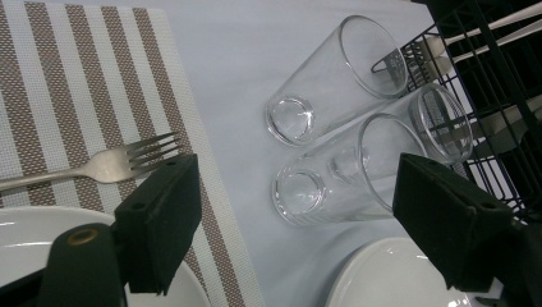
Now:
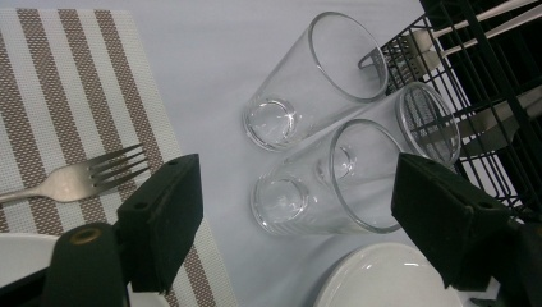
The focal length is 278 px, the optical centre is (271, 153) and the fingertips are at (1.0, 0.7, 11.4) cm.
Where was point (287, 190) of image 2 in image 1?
[305, 184]
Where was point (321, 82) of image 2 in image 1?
[344, 80]
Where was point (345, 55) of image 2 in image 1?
[361, 59]
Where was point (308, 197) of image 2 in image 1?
[325, 191]
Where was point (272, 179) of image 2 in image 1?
[291, 172]
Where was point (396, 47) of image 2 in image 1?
[409, 53]
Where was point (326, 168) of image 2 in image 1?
[343, 163]
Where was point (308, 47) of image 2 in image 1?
[338, 45]
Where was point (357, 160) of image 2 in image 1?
[370, 157]
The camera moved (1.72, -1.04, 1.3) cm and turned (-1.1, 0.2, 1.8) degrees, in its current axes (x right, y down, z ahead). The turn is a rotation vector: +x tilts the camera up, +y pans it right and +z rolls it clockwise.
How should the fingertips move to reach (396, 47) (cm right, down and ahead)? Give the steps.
Same point in image 1: (409, 53)
Lens distortion: small
Corrected for the turn = (409, 53) rotated by (1.1, -0.2, -1.8) degrees = (405, 43)
Parallax in x = 405 − 396 = 9 px, too small to triangulate
Depth by eye ≈ 29.8 cm
Right of the camera ≈ 13.6 cm
Down from the camera ≈ -11.4 cm
From the fingertips = (right, down, depth) − fingertips = (13.6, -11.4, 29.8) − (1.0, 0.7, 11.4) = (12.6, -12.1, 18.4) cm
Between the fingers? no
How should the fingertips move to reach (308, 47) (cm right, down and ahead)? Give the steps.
Same point in image 1: (338, 45)
Lens distortion: small
Corrected for the turn = (338, 45) rotated by (1.1, -0.2, -1.8) degrees = (334, 37)
Parallax in x = 334 − 308 = 26 px
Pixels from centre = 334 − 271 = 63 px
Depth = (focal length × move right − pixels from centre × move ahead) ÷ parallax = (278 × 1.72 − 63 × 1.3) ÷ 26 = (478.16 − 81.9) ÷ 26 = 396.26 ÷ 26 = 15.2 cm
Right of the camera = (x − centre x) × depth ÷ focal length = (308 − 271) × 15.2 ÷ 278 = 2.0 cm
Down from the camera = (y − centre y) × depth ÷ focal length = (47 − 153) × 15.2 ÷ 278 = -5.8 cm
From the fingertips = (right, down, depth) − fingertips = (2.0, -5.8, 15.2) − (1.0, 0.7, 11.4) = (1.0, -6.5, 3.8) cm
Between the fingers? no
